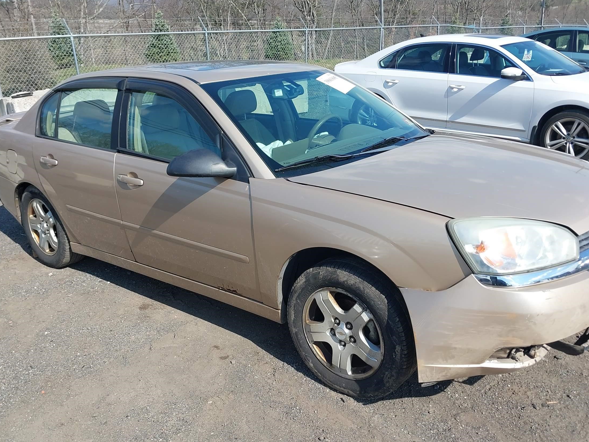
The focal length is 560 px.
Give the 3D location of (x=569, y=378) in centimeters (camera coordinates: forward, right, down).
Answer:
(300, 149, 86)

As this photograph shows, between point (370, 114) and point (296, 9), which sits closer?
point (370, 114)

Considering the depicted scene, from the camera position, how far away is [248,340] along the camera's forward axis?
11.8 ft

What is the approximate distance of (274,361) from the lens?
11.0 ft

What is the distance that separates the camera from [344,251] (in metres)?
2.76

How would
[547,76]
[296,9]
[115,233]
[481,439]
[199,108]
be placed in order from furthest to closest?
[296,9] → [547,76] → [115,233] → [199,108] → [481,439]

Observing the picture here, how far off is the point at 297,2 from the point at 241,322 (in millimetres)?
31918

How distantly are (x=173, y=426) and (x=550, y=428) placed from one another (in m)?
1.86

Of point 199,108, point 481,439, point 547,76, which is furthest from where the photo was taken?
point 547,76

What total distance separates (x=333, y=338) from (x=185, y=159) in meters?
1.27

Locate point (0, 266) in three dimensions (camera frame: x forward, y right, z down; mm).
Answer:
(5065, -2662, 410)

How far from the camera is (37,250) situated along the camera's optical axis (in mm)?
4945

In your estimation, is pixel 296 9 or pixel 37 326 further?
pixel 296 9

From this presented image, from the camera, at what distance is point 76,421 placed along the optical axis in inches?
116

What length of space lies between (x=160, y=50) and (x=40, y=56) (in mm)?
3362

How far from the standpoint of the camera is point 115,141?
12.8 ft

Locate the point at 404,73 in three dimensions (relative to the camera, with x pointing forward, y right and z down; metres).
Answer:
(8.16, 1.62, -2.18)

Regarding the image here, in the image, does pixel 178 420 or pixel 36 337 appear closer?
pixel 178 420

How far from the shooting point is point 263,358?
3.40m

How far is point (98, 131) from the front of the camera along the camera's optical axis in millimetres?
4078

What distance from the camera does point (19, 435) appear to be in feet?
9.40

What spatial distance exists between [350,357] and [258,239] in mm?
807

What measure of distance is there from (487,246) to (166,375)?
1983 millimetres
